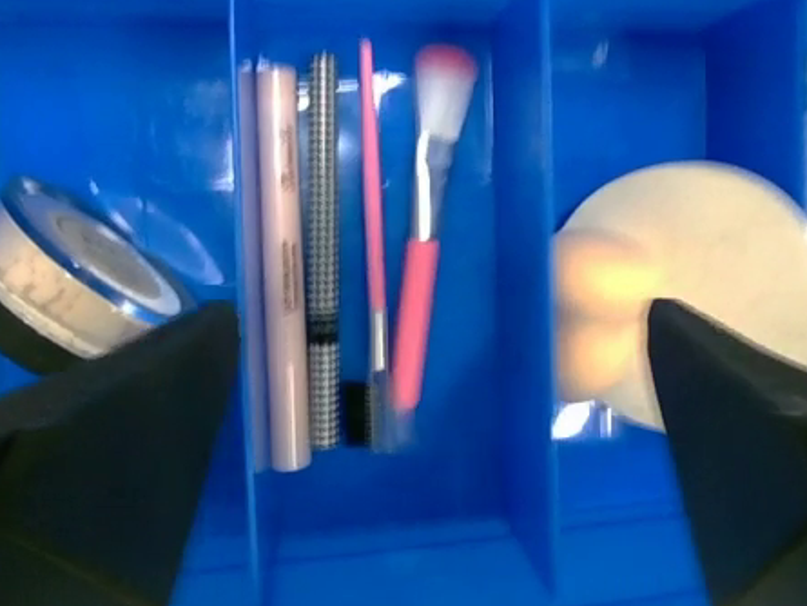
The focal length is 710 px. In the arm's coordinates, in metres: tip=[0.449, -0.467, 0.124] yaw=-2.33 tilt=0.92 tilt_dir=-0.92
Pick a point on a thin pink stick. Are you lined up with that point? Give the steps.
Thin pink stick: pixel (372, 171)
Where the gripper would land if it went straight down: (395, 290)
Error right in the image ≈ -0.007 m
Error up in the image ≈ 0.038 m
Image right, in the arm's axes = (cos(yaw), sin(yaw)) = (cos(-2.33), sin(-2.33)) = (-0.688, -0.725)
Image up, in the arm's axes = (-sin(yaw), cos(yaw)) = (0.725, -0.688)
Move = error right × image right + error up × image up = -0.007 × (-0.688, -0.725) + 0.038 × (0.725, -0.688) = (0.032, -0.021) m
New position = tip + move = (0.449, -0.467) + (0.032, -0.021) = (0.481, -0.488) m
Distance to move = √(0.032² + (-0.021)²) = 0.038 m
Lined up (within 0.02 m)? 0.038 ≥ 0.02, so no
